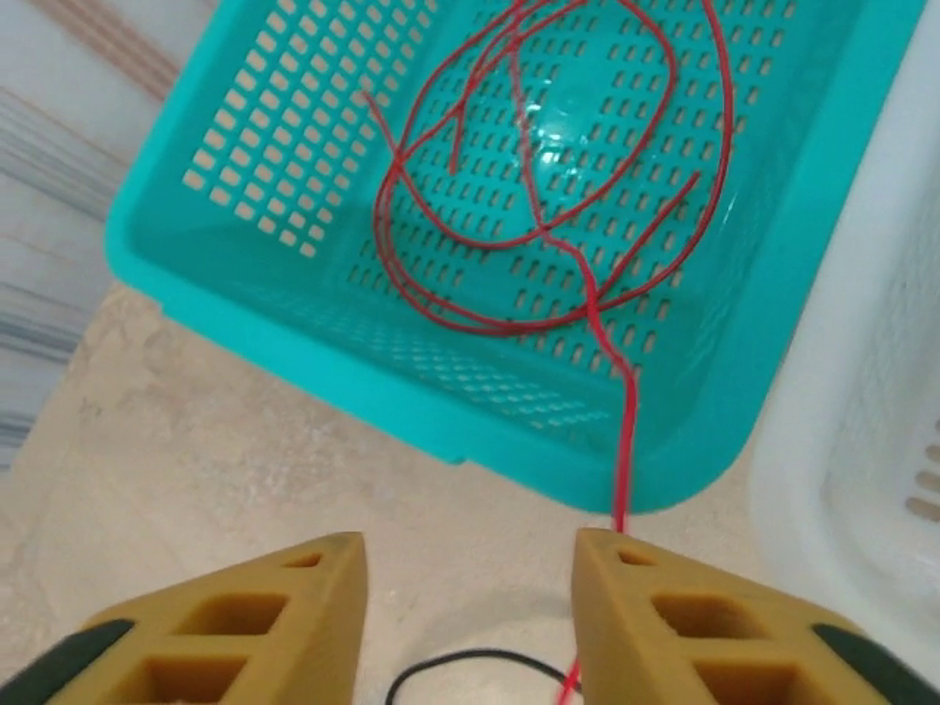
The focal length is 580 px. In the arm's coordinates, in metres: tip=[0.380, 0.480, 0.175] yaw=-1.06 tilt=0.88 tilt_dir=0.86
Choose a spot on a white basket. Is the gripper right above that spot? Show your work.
White basket: at (837, 426)
Spot straight below the gripper: (624, 558)
Gap right in the image ~ 0.064 m
Gap up in the image ~ 0.027 m
Image right, in the arm's axes = (cos(yaw), sin(yaw)) = (cos(-1.06), sin(-1.06)) = (0.489, -0.872)
Image up, in the arm's axes = (-sin(yaw), cos(yaw)) = (0.872, 0.489)
Move = gap right * image right + gap up * image up = 0.064 * (0.489, -0.872) + 0.027 * (0.872, 0.489) = (0.055, -0.043) m
New position = tip + move = (0.380, 0.480) + (0.055, -0.043) = (0.435, 0.437) m
Distance to move = sqrt(0.055**2 + (-0.043)**2) = 0.070 m
Lined up (within 0.02 m)? 0.070 >= 0.02, so no
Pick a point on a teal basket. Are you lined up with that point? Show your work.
Teal basket: at (240, 223)
Spot straight below the gripper: (624, 558)
Gap right in the image ~ -0.159 m
Gap up in the image ~ 0.153 m
Image right, in the arm's axes = (cos(yaw), sin(yaw)) = (cos(-1.06), sin(-1.06)) = (0.489, -0.872)
Image up, in the arm's axes = (-sin(yaw), cos(yaw)) = (0.872, 0.489)
Move = gap right * image right + gap up * image up = -0.159 * (0.489, -0.872) + 0.153 * (0.872, 0.489) = (0.056, 0.213) m
New position = tip + move = (0.380, 0.480) + (0.056, 0.213) = (0.436, 0.693) m
Distance to move = sqrt(0.056**2 + 0.213**2) = 0.220 m
Lined up (within 0.02 m)? 0.220 >= 0.02, so no
